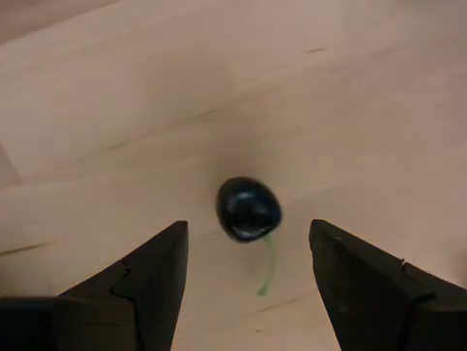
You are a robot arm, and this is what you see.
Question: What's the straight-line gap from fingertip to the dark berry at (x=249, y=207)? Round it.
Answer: 1 centimetre

